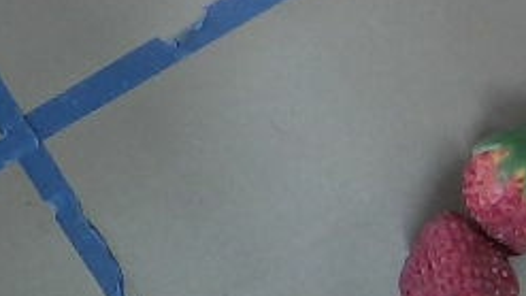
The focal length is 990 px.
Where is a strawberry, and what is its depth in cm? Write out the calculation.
Position in the image: (520, 173)
Endpoints: (521, 128), (521, 252)
Apparent span = 252 - 128 = 124 px
True span ≈ 3.3 cm
Depth = focal length * true span / apparent span = 990 * 3.3 / 124 = 26.3 cm
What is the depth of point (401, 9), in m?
0.284
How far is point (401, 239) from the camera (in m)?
0.297
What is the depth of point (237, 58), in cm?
29.2
